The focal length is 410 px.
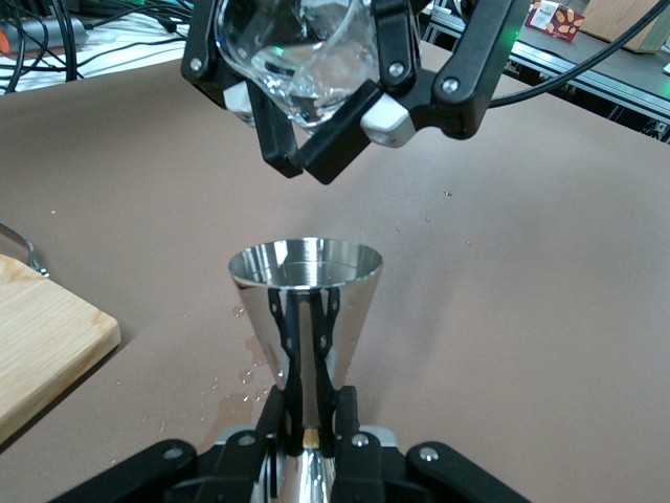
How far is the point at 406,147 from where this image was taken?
538 millimetres

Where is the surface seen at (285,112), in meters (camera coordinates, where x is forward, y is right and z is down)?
(0.181, -0.024, -0.064)

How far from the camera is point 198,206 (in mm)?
344

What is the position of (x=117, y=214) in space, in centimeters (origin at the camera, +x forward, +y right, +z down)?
(31.3, -17.2, -3.2)

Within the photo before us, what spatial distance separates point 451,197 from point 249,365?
0.318 metres

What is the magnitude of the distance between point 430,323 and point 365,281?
0.212 meters

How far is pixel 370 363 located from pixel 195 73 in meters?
0.199

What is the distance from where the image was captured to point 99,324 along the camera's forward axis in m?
0.223

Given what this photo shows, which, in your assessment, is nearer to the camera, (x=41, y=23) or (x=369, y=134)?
(x=369, y=134)

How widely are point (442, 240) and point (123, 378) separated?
0.295 m

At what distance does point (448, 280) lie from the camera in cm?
35.8

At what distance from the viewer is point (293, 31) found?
0.532 ft

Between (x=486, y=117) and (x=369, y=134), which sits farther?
(x=486, y=117)

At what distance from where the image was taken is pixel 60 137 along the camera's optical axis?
0.365 metres

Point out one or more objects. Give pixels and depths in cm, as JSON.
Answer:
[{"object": "cup", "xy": [304, 59], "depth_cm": 16.3}, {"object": "jigger", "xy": [304, 299], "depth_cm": 10.9}]

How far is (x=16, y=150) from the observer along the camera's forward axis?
337 millimetres

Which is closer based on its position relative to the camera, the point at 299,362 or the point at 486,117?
the point at 299,362

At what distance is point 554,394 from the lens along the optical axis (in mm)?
293
